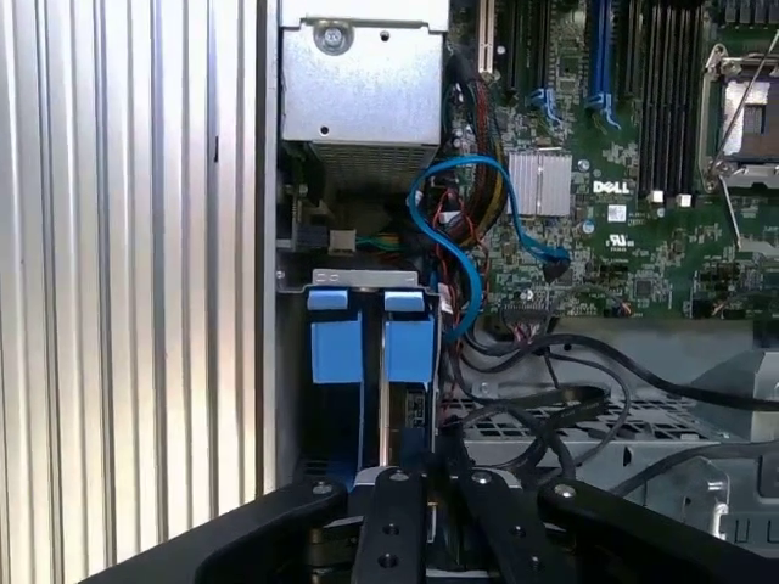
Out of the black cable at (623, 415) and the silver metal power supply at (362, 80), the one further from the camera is the black cable.
